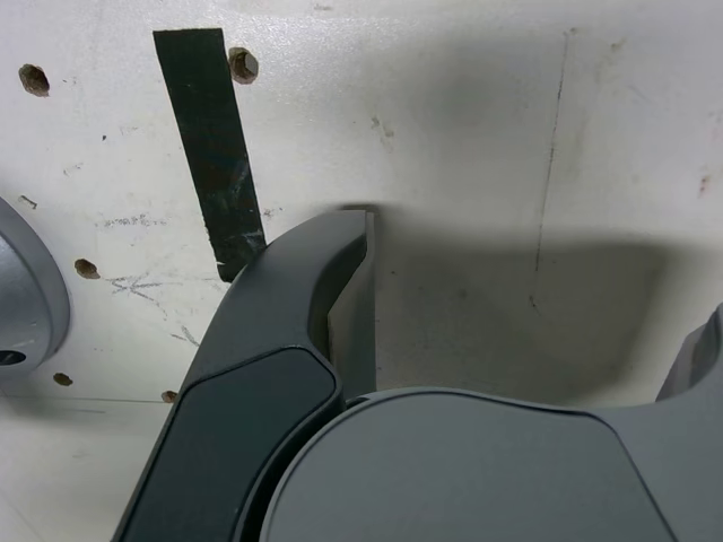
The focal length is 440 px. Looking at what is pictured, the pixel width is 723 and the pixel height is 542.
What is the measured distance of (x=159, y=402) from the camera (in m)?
0.19

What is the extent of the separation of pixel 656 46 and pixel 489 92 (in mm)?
39

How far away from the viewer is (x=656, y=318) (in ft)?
0.48

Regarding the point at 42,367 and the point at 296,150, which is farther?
the point at 42,367

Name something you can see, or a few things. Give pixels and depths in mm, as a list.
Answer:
- short black tape strip [212, 147]: 128 mm

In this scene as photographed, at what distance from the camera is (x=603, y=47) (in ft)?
0.35

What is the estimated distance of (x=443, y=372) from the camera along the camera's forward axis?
0.17 metres

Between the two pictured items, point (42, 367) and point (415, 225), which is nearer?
point (415, 225)

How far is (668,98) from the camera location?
0.361ft

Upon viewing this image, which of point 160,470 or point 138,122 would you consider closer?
point 160,470

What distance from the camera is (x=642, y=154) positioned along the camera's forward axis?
118 millimetres

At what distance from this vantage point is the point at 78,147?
0.13 m

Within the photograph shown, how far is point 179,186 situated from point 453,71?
8.7 cm

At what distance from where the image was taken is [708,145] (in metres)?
0.12

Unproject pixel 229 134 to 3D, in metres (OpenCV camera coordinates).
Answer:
(-0.037, -0.039, 0.126)

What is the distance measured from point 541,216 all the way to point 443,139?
38 millimetres

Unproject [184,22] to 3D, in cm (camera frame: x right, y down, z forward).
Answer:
(-4.4, -6.4, 11.1)

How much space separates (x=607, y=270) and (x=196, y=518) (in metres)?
0.13
